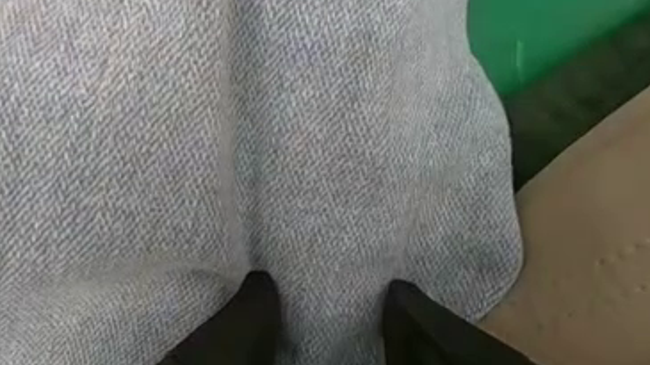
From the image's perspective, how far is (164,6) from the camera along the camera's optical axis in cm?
10.4

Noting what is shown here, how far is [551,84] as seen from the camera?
0.12m

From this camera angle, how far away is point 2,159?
0.329 feet

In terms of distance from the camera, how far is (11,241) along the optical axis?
10.2 centimetres

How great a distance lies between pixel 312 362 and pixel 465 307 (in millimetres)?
32

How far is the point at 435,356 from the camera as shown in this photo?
0.285 feet

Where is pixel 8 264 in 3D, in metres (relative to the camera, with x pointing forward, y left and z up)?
(0.102, 0.060, -0.015)

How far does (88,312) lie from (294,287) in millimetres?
40

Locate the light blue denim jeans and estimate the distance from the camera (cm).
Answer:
(50, 162), 10.1 cm

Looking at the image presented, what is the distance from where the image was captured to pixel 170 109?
104 mm

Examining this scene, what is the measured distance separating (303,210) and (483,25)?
0.169 ft

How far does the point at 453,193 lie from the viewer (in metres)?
0.11

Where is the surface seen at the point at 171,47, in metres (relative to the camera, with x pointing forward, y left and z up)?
(0.104, 0.028, 0.024)

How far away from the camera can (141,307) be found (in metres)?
0.11

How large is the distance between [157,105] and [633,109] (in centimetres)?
9.1
